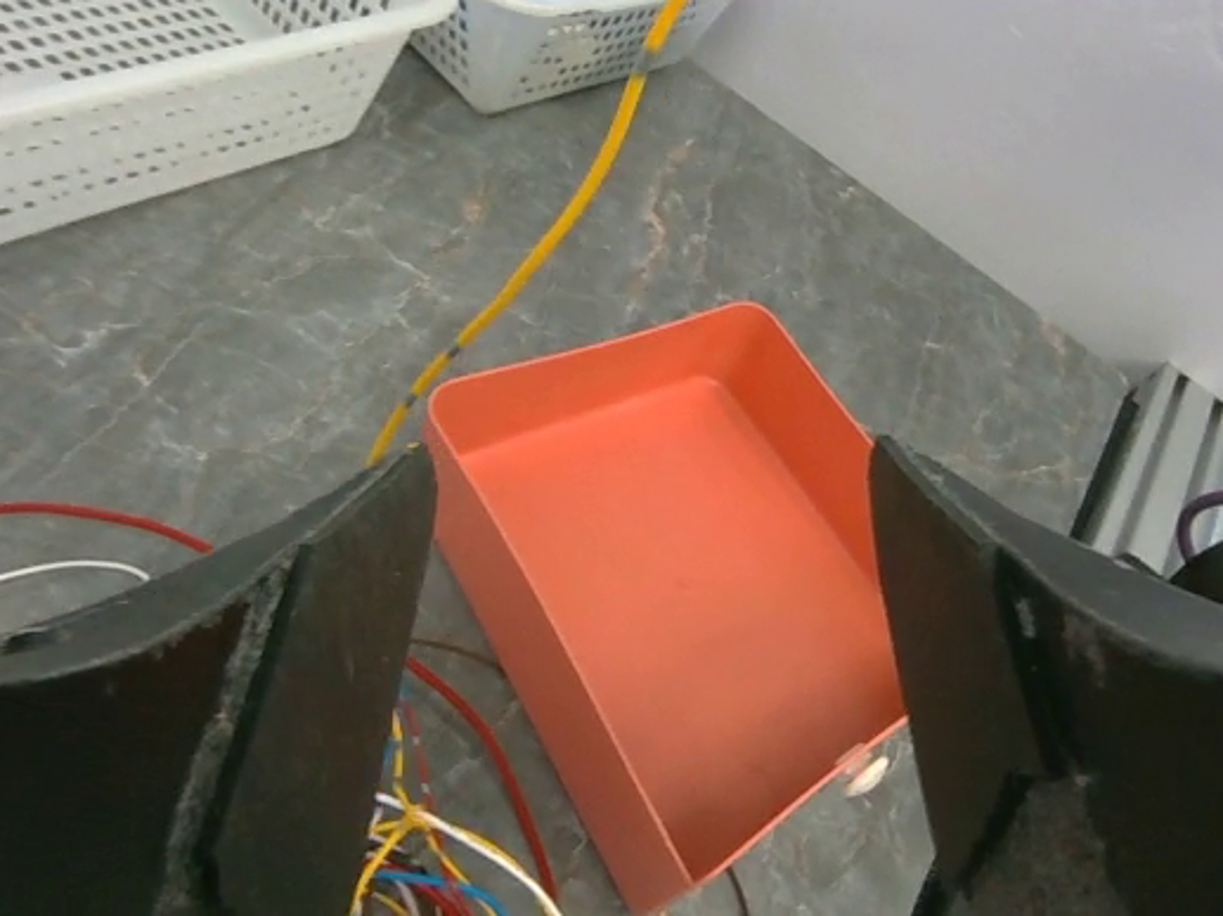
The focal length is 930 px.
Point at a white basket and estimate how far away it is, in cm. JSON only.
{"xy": [145, 3], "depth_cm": 52.6}
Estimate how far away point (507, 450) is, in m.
0.421
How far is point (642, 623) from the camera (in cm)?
39.1
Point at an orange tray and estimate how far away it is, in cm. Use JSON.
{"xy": [656, 538], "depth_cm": 42.0}
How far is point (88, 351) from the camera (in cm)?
38.4
